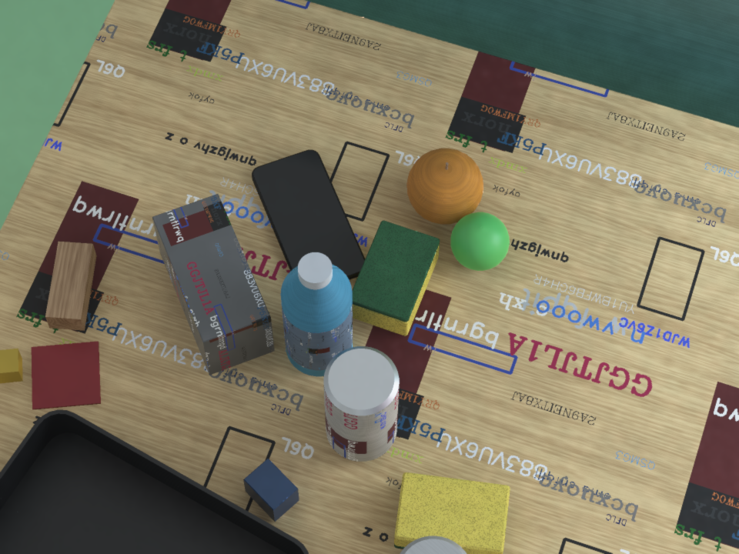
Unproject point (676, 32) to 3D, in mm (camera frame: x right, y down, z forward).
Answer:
(314, -250, 1830)

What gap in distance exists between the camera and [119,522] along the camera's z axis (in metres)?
1.624

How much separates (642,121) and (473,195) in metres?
0.217

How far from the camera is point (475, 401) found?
168.1cm

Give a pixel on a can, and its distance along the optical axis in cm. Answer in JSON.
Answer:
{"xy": [361, 403], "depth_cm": 154.8}

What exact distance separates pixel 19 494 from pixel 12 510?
0.016 metres

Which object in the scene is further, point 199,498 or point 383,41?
point 383,41

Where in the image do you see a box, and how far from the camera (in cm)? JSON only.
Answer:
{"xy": [214, 284], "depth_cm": 164.8}

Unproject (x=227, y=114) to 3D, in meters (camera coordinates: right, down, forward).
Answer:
(-0.144, -0.165, 1.819)

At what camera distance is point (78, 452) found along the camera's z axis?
165.4 cm

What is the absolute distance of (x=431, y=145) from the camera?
1.803 m

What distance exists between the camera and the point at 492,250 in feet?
5.574

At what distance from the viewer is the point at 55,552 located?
1611 mm

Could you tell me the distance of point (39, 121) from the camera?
264.7 cm

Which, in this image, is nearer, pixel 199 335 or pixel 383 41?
pixel 199 335

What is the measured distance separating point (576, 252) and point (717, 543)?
1.037 ft

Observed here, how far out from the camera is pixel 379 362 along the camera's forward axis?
1.566 m

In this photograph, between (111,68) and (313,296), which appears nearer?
(313,296)

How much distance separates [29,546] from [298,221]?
0.406 meters
